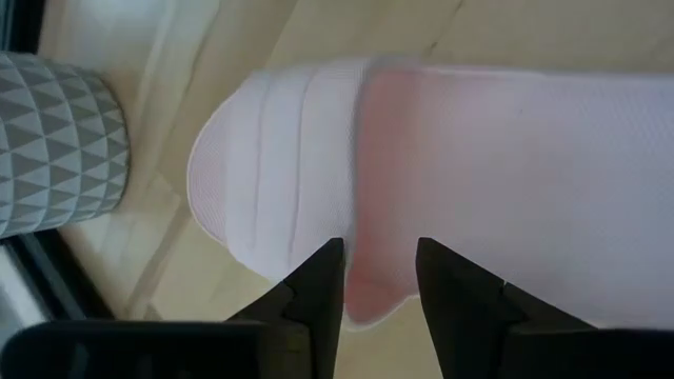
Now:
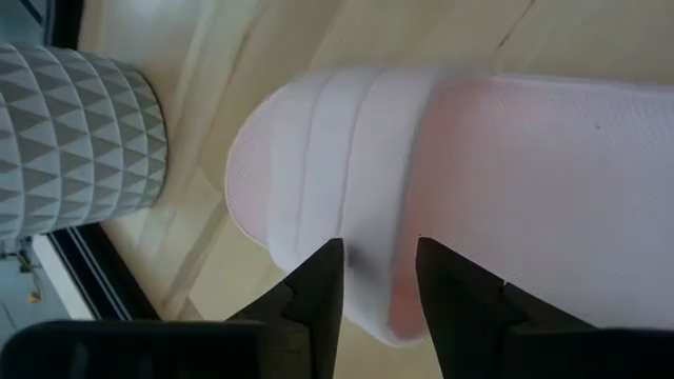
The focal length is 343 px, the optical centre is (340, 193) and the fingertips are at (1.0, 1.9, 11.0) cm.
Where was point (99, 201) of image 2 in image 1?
[55, 206]
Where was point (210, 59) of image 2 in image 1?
[169, 63]
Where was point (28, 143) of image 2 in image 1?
out of view
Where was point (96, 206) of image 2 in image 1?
[52, 211]
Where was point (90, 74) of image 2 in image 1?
[46, 77]
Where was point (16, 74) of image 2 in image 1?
out of view
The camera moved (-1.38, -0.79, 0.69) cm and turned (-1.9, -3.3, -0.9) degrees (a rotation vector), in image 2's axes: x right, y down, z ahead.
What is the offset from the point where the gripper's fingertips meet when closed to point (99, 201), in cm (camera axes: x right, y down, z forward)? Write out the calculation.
Same point in image 1: (55, 206)
Lens distortion: small
Without the rotation = (55, 206) rotated by (1.9, 3.3, 0.9) degrees = (87, 190)
Parallax in x = 87 − 99 = -12 px
Pixels from centre = 87 − 340 = -253 px
Depth = (focal length × move right − pixels from centre × move ahead) / parallax = (343 × (-1.38) − (-253) × 0.69) / (-12) = (-473.34 − (-174.57)) / (-12) = -298.77 / (-12) = 24.9 cm
Right of the camera ≈ -17.8 cm
Down from the camera ≈ 0.6 cm
Offset = (right, down, depth) − fingertips = (-17.8, 0.6, 24.9) − (1.0, 1.9, 11.0) = (-18.8, -1.3, 13.9) cm
Would the fingertips close on that exact spot? no
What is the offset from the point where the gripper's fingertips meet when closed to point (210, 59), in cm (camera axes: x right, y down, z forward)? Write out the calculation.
Same point in image 1: (169, 63)
Lens distortion: small
Without the rotation = (169, 63) rotated by (1.9, 3.3, 0.9) degrees = (193, 51)
Parallax in x = 193 − 210 = -17 px
Pixels from centre = 193 − 340 = -147 px
Depth = (focal length × move right − pixels from centre × move ahead) / parallax = (343 × (-1.38) − (-147) × 0.69) / (-17) = (-473.34 − (-101.43)) / (-17) = -371.91 / (-17) = 21.9 cm
Right of the camera = (x − centre x) × depth / focal length = (210 − 340) × 21.9 / 343 = -8.3 cm
Down from the camera = (y − centre y) × depth / focal length = (59 − 193) × 21.9 / 343 = -8.6 cm
Offset = (right, down, depth) − fingertips = (-8.3, -8.6, 21.9) − (1.0, 1.9, 11.0) = (-9.3, -10.5, 10.9) cm
Would the fingertips close on that exact spot? no
